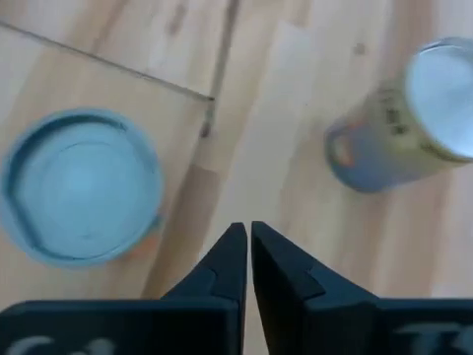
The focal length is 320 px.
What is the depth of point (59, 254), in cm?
12.2
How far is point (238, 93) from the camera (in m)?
0.255
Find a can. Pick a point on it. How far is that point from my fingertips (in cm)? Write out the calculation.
Where the fingertips would meet: pixel (247, 236), depth ~ 11.0 cm
Can: pixel (439, 121), depth ~ 15.9 cm
Forward = object depth - fingertip depth = 15.9 - 11.0 = 4.9 cm
Right of the fingertips ~ 10.1 cm
Down from the fingertips ~ -4.9 cm
Straight-line distance = sqrt(forward**2 + right**2 + down**2) = sqrt(4.9**2 + 10.1**2 + (-4.9)**2) = 12.2 cm
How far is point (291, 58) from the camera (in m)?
0.267
